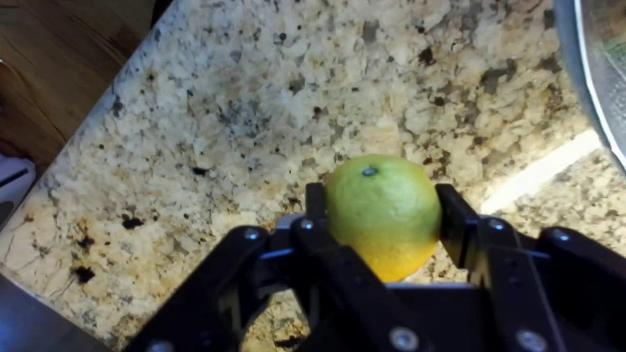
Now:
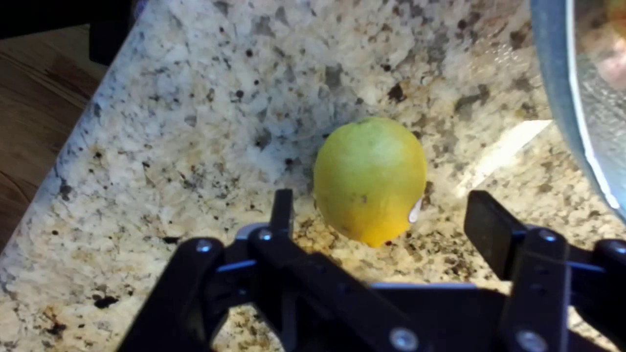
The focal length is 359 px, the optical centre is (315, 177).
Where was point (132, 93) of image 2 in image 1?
[190, 22]
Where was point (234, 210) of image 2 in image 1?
[261, 151]
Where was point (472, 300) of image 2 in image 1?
on the gripper
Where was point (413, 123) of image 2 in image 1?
[439, 89]
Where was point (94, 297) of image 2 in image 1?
[123, 216]
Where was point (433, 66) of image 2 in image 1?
[464, 34]
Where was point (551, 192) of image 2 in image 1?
[569, 182]
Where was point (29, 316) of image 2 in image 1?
[64, 225]
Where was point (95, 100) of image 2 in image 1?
[157, 26]
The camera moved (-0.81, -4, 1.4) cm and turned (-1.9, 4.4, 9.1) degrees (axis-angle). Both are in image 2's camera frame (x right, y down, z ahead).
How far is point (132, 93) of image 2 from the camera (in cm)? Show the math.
Match in image 1: (190, 22)
Lens distortion: small
With the camera's turn undone = (190, 22) rotated by (1.9, -4.4, -9.1) degrees = (131, 27)
Parallax in y = 27 - 93 = -66 px
Pixels from centre = 27 - 177 = -150 px
Depth = (focal length * move down - pixels from centre * move ahead) / parallax = (359 * (-4) - (-150) * 1.4) / (-66) = (-1436 - (-210)) / (-66) = -1226 / (-66) = 18.6 cm
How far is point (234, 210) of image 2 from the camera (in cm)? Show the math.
Match in image 1: (261, 151)
Lens distortion: small
With the camera's turn undone = (261, 151) rotated by (1.9, -4.4, -9.1) degrees = (228, 150)
Parallax in y = 150 - 210 = -60 px
Pixels from centre = 150 - 177 = -27 px
Depth = (focal length * move down - pixels from centre * move ahead) / parallax = (359 * (-4) - (-27) * 1.4) / (-60) = (-1436 - (-37.8)) / (-60) = -1398.2 / (-60) = 23.3 cm
